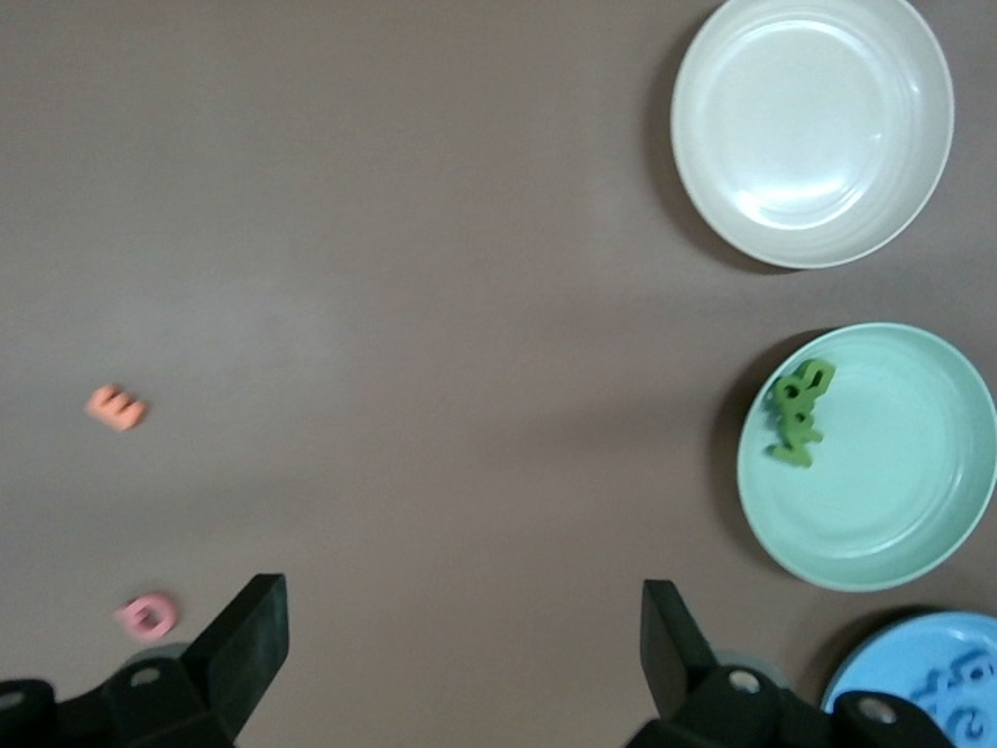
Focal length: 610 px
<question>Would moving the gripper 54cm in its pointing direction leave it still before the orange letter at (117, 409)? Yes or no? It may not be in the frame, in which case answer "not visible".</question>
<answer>no</answer>
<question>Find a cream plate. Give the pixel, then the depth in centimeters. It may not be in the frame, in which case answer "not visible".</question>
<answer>(810, 127), 43cm</answer>
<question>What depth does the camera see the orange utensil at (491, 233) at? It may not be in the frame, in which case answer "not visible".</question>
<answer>not visible</answer>
